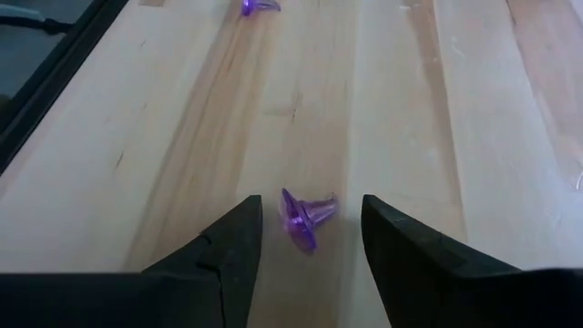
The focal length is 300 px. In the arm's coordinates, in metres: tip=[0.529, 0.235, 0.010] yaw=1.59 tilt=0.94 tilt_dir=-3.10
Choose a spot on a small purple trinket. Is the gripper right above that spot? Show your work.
Small purple trinket: pixel (304, 214)
Going straight down, the gripper lands at: (317, 217)
Offset right in the image ~ -0.004 m
Offset up in the image ~ 0.001 m
Image right, in the arm's axes = (cos(yaw), sin(yaw)) = (cos(1.59), sin(1.59)) = (-0.019, 1.000)
Image up, in the arm's axes = (-sin(yaw), cos(yaw)) = (-1.000, -0.019)
Move = offset right * image right + offset up * image up = -0.004 * (-0.019, 1.000) + 0.001 * (-1.000, -0.019) = (-0.001, -0.004) m
Target = tip + move = (0.529, 0.235) + (-0.001, -0.004) = (0.528, 0.231) m
Length of the move = sqrt((-0.001)**2 + (-0.004)**2) = 0.004 m
Lined up (within 0.02 m)? 0.004 < 0.02, so yes
